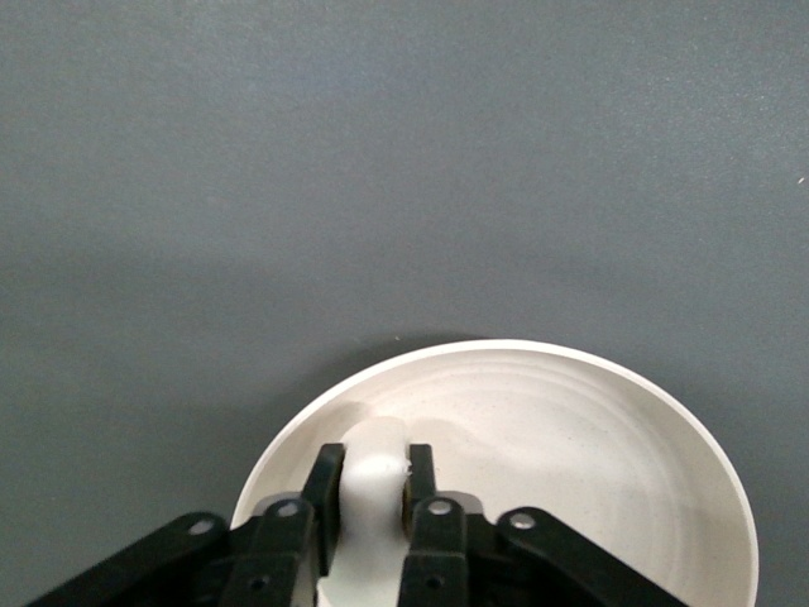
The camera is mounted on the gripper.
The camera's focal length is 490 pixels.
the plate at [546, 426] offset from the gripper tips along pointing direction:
0.031m
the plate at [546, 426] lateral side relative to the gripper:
right
